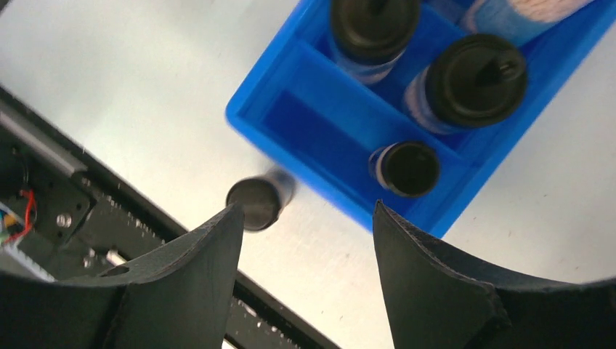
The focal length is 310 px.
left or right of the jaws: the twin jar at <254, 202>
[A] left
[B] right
A
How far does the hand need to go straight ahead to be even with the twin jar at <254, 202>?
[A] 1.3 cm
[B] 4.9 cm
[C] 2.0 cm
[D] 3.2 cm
B
